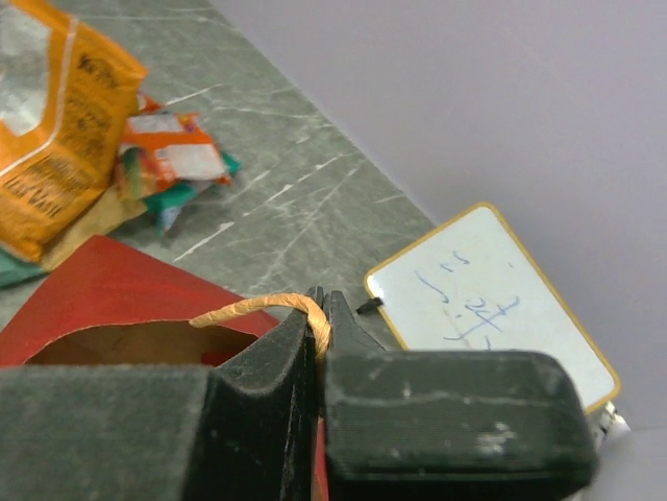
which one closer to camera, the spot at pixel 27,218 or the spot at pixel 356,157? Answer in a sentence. I'd say the spot at pixel 27,218.
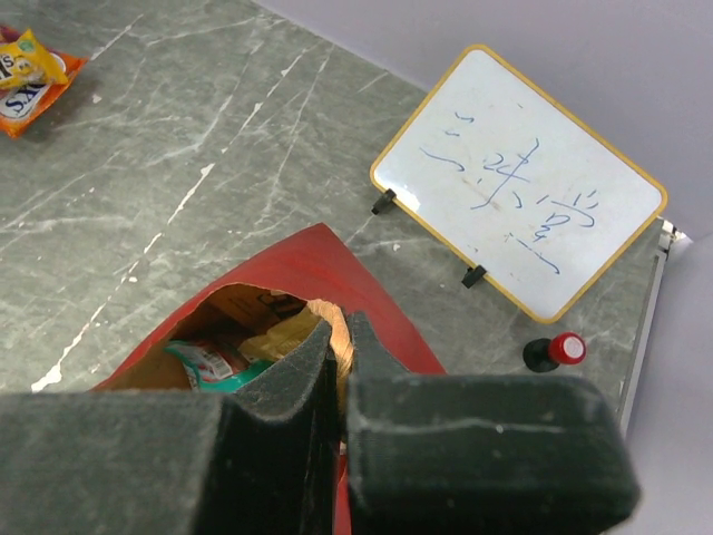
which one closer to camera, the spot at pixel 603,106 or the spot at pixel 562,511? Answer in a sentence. I'd say the spot at pixel 562,511.
